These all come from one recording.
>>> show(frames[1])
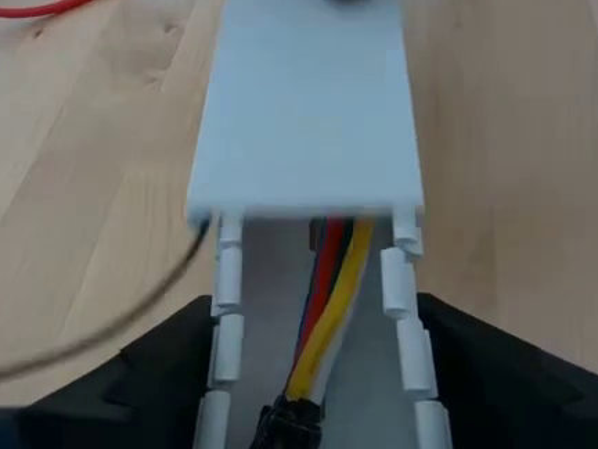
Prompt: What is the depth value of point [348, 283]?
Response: 0.103 meters

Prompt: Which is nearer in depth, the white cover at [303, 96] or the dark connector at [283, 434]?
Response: the dark connector

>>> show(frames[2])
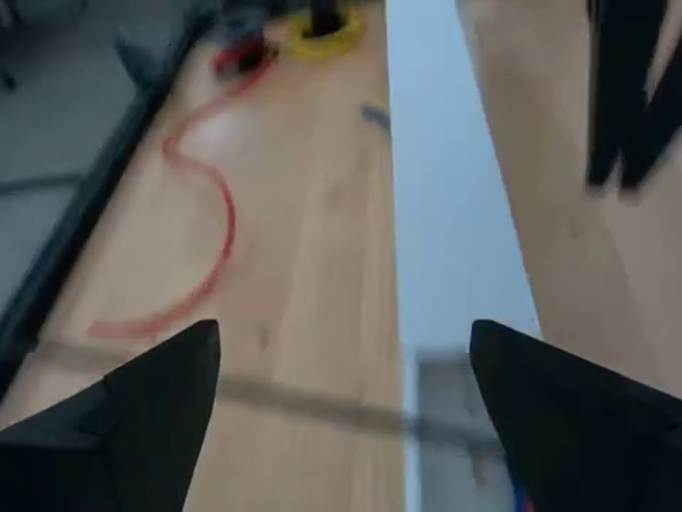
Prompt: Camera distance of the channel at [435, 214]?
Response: 0.217 meters

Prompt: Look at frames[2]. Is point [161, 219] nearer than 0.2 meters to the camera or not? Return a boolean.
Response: false

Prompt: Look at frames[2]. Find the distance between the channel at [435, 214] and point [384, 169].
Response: 0.109 meters

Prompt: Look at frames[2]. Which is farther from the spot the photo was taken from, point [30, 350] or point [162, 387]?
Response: point [30, 350]

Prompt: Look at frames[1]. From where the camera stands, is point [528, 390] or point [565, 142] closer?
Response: point [528, 390]

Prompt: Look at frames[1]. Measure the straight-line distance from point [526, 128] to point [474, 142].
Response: 0.019 meters

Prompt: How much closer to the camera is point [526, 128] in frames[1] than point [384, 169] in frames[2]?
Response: 0.155 meters

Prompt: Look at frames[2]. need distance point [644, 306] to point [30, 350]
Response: 0.347 meters

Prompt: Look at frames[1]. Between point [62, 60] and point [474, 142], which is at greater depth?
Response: point [62, 60]

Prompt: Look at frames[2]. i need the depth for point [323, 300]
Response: 0.259 meters

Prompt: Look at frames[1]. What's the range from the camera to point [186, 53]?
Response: 0.203 meters

